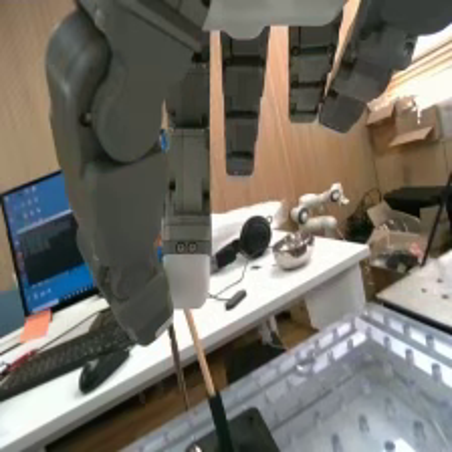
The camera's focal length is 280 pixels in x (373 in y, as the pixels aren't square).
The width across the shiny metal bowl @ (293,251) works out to 3.9 inches.
